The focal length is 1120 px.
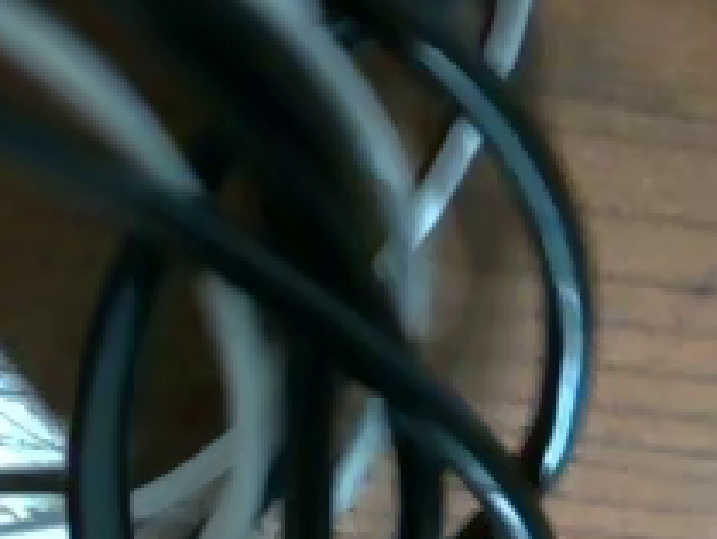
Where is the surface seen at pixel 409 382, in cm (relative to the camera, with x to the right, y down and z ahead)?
(0.4, 1.0, 10.0)

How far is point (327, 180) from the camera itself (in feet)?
0.327

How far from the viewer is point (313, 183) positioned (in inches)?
3.90

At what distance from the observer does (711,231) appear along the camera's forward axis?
12.4cm

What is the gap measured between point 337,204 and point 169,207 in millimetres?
15

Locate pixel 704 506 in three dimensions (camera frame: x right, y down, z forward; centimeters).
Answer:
(4.0, 2.8, 13.9)

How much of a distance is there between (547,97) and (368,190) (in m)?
0.022

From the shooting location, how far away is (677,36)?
0.374ft

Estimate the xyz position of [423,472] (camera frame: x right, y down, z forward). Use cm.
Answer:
(0.6, 2.0, 11.3)

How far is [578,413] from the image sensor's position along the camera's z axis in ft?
0.385

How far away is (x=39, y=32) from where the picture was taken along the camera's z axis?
90 millimetres

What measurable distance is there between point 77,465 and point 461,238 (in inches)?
1.76

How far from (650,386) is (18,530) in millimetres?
70

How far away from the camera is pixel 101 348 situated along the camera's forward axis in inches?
3.89

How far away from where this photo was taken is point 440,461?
0.105 m

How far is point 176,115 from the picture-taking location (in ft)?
0.330

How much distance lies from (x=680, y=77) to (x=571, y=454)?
0.042 meters

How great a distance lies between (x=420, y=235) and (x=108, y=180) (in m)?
0.031
